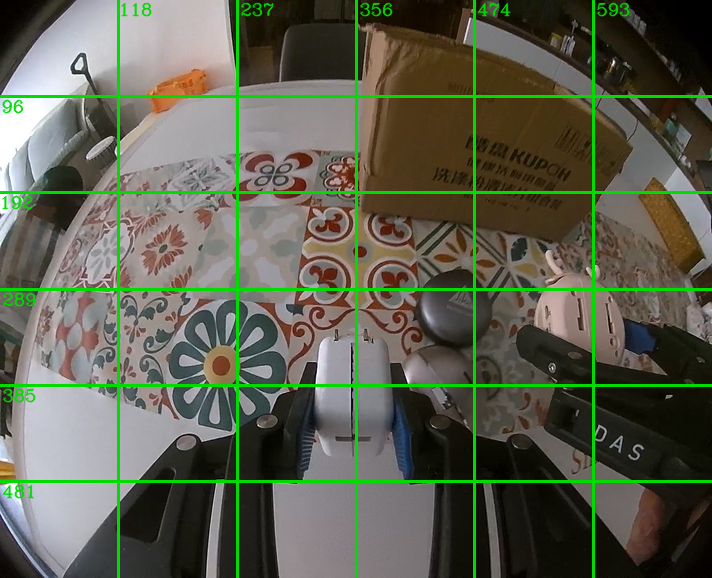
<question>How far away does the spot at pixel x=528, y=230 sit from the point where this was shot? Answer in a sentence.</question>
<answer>The camera sees the spot at pixel x=528, y=230 at a depth of 22.4 cm.</answer>
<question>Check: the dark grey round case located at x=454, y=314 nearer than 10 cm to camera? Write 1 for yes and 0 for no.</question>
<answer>0</answer>
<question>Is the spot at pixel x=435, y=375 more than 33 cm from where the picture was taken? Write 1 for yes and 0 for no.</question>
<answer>0</answer>
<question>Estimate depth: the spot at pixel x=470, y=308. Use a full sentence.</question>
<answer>The distance from the camera to the spot at pixel x=470, y=308 comes out to 16.4 cm.</answer>
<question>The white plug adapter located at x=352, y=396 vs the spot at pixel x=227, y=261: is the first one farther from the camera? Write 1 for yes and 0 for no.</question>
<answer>0</answer>
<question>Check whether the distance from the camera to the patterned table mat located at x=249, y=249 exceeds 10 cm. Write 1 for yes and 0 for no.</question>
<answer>1</answer>
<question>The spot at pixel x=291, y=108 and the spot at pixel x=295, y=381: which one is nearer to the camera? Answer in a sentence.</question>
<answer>In the depth comparison of the spot at pixel x=291, y=108 and the spot at pixel x=295, y=381, the closer one is the spot at pixel x=295, y=381.</answer>
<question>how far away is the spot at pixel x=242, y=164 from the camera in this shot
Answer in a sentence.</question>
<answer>The spot at pixel x=242, y=164 lies at roughly 26.1 cm from the camera.</answer>
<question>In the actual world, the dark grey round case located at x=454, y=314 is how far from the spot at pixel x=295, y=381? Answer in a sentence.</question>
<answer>The real-world distance between the dark grey round case located at x=454, y=314 and the spot at pixel x=295, y=381 is approximately 10.8 cm.</answer>
